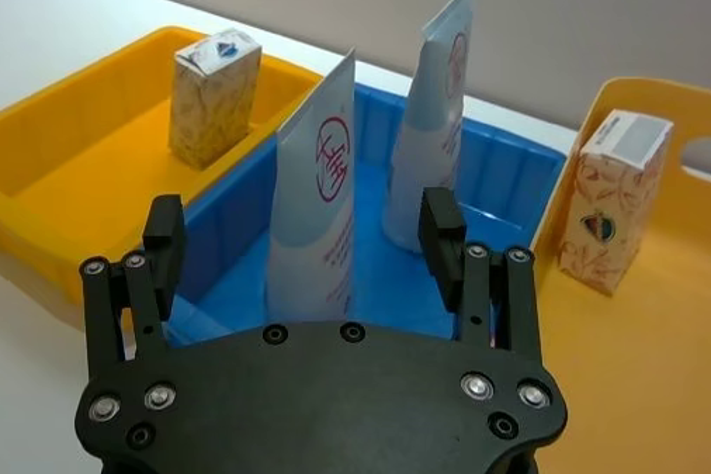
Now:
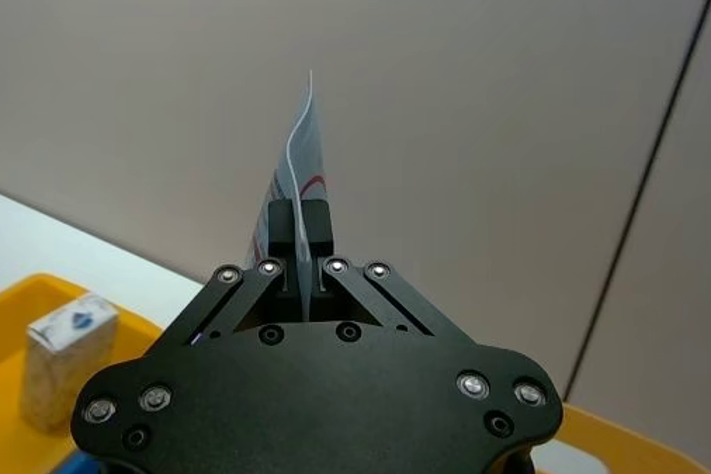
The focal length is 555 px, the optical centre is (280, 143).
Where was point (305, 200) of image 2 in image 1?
moved
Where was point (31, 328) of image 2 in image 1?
[178, 55]
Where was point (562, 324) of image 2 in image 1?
out of view
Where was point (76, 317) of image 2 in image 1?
[220, 46]
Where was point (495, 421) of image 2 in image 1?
on the gripper
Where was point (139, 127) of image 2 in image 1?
out of view
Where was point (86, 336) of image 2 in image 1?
[233, 65]
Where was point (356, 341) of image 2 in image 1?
on the gripper
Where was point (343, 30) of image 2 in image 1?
out of view
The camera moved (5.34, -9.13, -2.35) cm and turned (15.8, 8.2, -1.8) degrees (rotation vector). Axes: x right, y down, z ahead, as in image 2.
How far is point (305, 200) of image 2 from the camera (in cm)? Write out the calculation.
Same point in image 1: it moved, so can't triangulate
Depth: about 17.1 cm
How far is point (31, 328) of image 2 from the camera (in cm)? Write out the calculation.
Same point in image 1: (178, 55)
Lens distortion: small
Without the rotation = (178, 55) rotated by (-15.8, -8.2, 1.8) degrees = (94, 204)
Shift in y = 204 - 328 = -124 px
Pixels from centre = 204 - 143 = 61 px
Depth = (focal length * move down - pixels from centre * move ahead) / shift = (555 * (-9.13) - 61 * (-2.35)) / (-124) = (-5067.15 - (-143.35)) / (-124) = -4923.8 / (-124) = 39.7 cm
